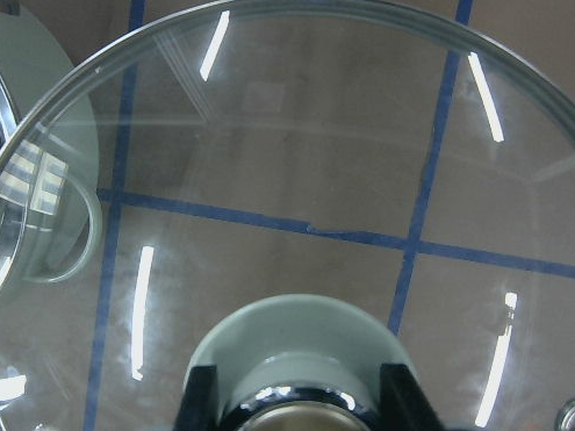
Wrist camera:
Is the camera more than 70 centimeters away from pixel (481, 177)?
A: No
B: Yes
A
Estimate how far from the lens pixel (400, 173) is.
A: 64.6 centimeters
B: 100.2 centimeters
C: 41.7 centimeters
C
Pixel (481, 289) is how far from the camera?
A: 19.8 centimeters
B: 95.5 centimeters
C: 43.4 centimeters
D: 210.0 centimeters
C
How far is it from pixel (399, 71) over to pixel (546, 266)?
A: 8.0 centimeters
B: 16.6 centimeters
B
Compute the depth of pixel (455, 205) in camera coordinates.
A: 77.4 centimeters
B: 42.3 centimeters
B
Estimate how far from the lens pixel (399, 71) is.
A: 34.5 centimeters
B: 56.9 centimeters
A
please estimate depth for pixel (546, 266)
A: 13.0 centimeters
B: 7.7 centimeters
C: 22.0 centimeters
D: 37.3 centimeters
D
